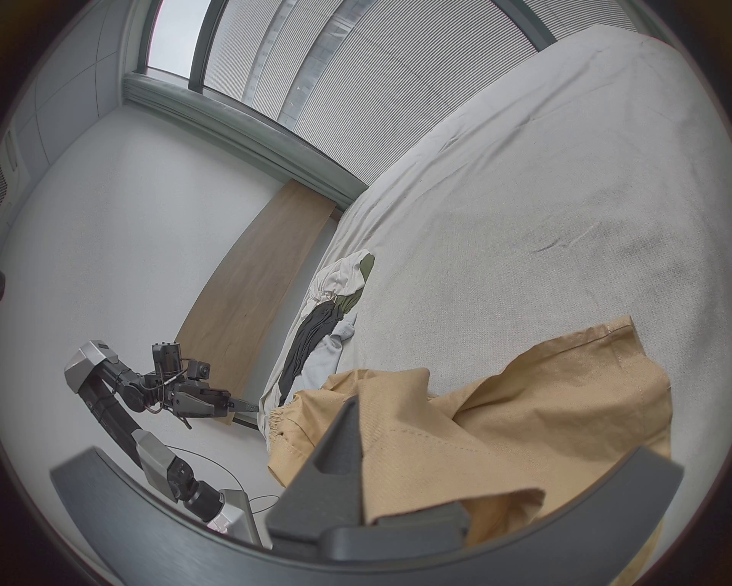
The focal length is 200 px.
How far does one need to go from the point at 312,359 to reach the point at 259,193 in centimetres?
124.3

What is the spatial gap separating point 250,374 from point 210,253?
68.4cm

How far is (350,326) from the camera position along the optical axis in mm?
439

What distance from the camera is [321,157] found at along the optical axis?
109.7 cm

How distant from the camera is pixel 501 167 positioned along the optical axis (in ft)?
0.871

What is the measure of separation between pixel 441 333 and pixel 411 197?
1.398 feet

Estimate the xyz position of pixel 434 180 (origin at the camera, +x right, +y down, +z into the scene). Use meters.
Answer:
(0.177, -0.289, 0.450)

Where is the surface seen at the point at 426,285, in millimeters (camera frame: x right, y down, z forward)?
(96, -12, 308)

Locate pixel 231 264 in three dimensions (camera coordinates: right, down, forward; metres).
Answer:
(-0.694, -0.149, 0.905)

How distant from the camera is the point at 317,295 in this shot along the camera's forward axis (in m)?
0.638

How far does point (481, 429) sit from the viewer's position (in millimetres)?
121

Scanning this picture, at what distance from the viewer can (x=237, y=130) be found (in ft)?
2.959

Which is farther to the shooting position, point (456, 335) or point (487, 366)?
point (456, 335)

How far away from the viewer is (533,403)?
0.104 metres

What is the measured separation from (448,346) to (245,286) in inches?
39.27

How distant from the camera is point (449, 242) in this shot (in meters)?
0.304

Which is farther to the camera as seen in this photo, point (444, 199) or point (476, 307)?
point (444, 199)

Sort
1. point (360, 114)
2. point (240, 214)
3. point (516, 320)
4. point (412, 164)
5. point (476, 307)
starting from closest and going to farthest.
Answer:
point (516, 320) → point (476, 307) → point (412, 164) → point (360, 114) → point (240, 214)

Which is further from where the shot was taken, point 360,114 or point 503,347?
point 360,114

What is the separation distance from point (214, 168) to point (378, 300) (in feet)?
4.934

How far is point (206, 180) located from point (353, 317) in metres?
1.383

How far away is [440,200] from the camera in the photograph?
38.4 centimetres

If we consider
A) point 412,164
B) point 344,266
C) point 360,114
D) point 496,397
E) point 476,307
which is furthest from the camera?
point 360,114
